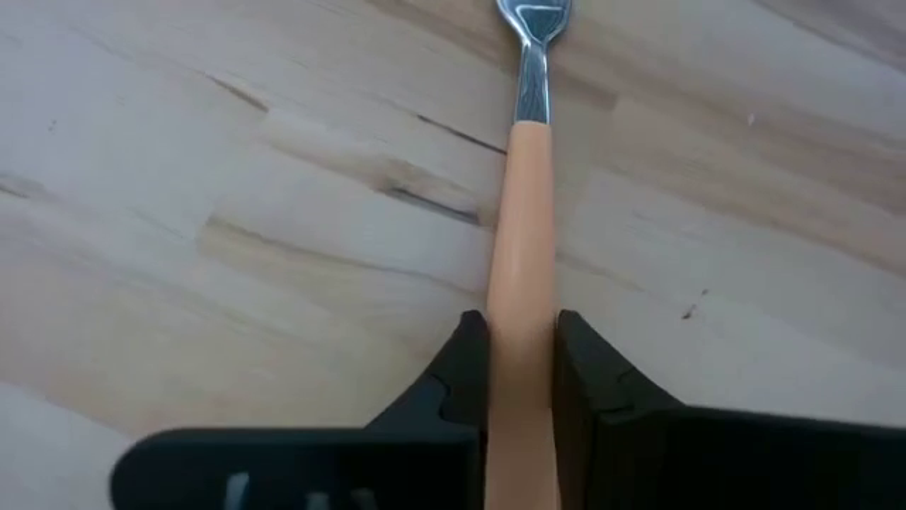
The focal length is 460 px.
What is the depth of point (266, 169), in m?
0.118
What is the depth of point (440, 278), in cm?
11.7
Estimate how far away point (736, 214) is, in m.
0.122
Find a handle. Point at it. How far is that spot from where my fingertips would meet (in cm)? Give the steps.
Where the fingertips would meet: at (505, 338), depth ≈ 10.9 cm
Handle: at (520, 483), depth ≈ 10.3 cm
Forward = object depth - fingertip depth = 10.3 - 10.9 = -0.6 cm
Right of the fingertips ≈ 0.3 cm
Down from the fingertips ≈ 3.2 cm
Straight-line distance = sqrt(forward^2 + right^2 + down^2) = sqrt((-0.6)^2 + 0.3^2 + 3.2^2) = 3.3 cm
